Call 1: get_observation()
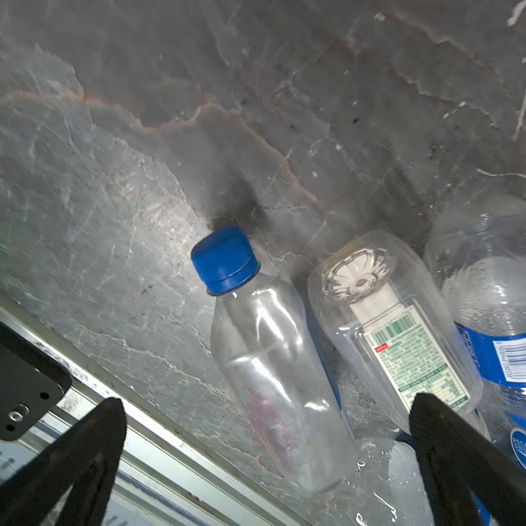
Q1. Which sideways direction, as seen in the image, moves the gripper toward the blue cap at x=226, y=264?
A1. Left.

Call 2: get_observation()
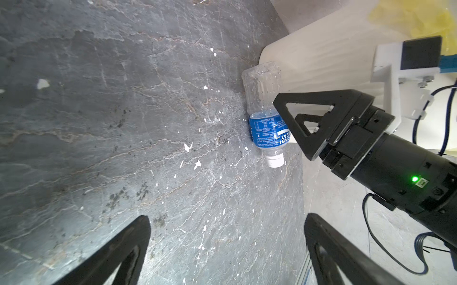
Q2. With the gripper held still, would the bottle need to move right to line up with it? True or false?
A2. False.

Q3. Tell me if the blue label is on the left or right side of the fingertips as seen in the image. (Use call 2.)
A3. Right.

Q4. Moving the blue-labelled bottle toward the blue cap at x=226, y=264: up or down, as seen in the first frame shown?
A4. Up.

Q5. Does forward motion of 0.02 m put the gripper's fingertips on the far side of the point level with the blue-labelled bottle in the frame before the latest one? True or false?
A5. False.

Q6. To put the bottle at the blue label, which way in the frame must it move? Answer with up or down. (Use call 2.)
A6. Down.

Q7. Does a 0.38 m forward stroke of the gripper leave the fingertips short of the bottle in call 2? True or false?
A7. False.

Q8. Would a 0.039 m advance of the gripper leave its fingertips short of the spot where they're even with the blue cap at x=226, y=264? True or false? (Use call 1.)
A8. True.

